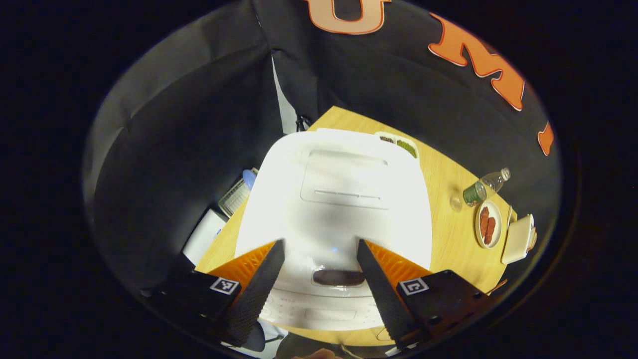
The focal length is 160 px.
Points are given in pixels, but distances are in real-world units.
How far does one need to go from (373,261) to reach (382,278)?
29mm

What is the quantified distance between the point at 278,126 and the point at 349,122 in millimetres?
651

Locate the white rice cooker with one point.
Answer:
(339,199)

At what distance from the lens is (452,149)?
44.6 centimetres

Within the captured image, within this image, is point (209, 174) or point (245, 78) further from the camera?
point (209, 174)

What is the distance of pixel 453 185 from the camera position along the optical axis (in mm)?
398

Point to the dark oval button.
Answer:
[339, 277]

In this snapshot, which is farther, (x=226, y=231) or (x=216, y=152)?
(x=216, y=152)

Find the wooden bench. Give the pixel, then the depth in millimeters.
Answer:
(444,199), 376 millimeters

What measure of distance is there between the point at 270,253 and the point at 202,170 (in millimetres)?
735

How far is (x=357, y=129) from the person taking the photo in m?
0.527

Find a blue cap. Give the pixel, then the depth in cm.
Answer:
[249,178], 108.8 cm

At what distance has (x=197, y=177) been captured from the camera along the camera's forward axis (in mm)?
609

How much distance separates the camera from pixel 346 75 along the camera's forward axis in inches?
19.30

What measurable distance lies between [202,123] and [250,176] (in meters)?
0.655

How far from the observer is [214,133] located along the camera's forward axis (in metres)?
0.569

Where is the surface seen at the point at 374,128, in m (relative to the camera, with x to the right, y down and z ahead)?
(0.203, -0.226, 0.538)

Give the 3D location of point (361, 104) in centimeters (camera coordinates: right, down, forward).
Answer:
(17.3, -36.8, 58.3)

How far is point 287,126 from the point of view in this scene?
106.2 cm

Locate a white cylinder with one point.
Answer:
(204, 237)

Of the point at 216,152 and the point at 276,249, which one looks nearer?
the point at 276,249

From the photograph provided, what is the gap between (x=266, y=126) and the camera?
0.905 meters
